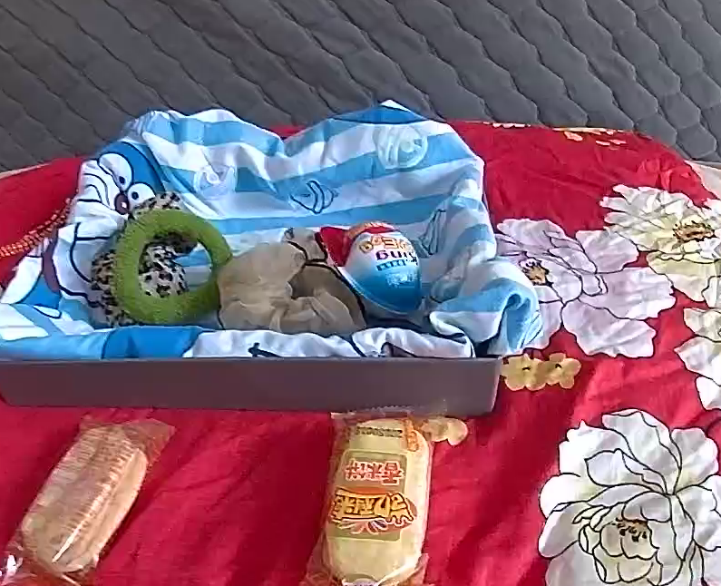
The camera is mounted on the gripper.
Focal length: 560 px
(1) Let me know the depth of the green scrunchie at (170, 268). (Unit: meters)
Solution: 0.353
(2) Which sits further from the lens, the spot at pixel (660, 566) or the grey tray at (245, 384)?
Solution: grey tray at (245, 384)
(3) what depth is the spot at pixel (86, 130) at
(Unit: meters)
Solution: 0.667
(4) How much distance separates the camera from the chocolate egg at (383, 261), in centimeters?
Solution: 30.6
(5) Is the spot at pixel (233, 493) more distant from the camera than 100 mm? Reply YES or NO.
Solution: YES
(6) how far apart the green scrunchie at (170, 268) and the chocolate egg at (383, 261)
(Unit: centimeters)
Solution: 14.4
